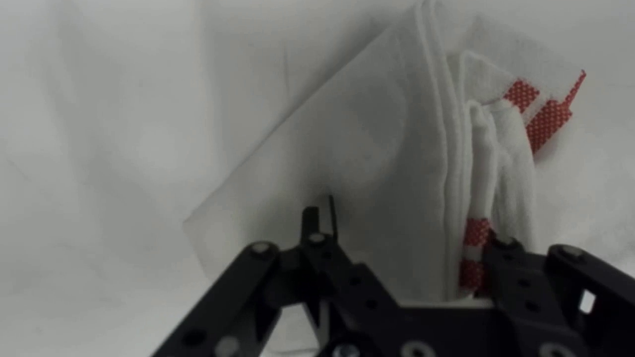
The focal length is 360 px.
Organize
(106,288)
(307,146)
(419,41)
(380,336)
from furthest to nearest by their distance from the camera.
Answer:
(106,288), (307,146), (419,41), (380,336)

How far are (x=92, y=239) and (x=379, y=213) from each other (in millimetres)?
169

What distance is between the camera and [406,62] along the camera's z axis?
0.152 metres

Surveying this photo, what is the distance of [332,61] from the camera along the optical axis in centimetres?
16.6

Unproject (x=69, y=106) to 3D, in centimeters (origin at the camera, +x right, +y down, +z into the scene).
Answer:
(-12.6, -3.7, 18.4)

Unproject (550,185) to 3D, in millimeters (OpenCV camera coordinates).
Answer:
(111, 2, 175)

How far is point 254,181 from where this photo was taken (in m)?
0.188

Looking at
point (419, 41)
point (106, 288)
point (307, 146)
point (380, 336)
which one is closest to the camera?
point (380, 336)

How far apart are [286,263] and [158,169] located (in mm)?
111

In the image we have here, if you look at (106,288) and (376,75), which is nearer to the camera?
(376,75)

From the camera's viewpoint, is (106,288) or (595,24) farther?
(106,288)

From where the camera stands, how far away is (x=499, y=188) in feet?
0.517

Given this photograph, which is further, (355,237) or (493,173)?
(355,237)

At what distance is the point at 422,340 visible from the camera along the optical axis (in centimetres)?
7.4

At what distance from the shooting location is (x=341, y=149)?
17.5cm

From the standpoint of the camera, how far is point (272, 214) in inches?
7.61

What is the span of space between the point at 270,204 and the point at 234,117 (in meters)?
0.048

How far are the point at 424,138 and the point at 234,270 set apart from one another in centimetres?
9.3

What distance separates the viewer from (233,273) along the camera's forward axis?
10.4cm

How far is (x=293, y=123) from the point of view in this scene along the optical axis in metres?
0.175

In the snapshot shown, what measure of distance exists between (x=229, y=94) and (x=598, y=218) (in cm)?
19.1

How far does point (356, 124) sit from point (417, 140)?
0.097 ft

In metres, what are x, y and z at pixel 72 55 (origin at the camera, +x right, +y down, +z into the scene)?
(-0.118, -0.059, 0.174)
